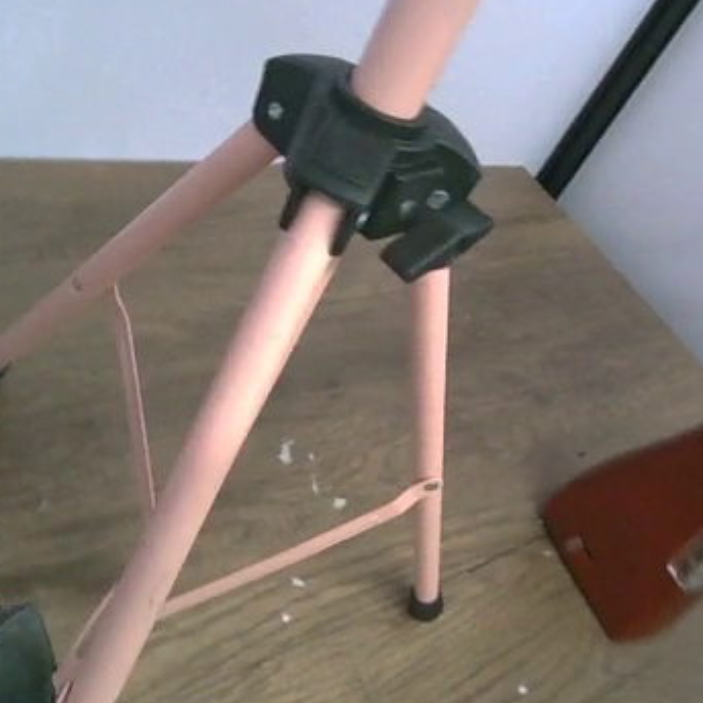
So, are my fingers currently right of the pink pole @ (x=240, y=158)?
yes

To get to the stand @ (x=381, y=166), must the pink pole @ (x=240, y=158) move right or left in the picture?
right

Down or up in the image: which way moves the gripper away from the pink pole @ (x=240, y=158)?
down

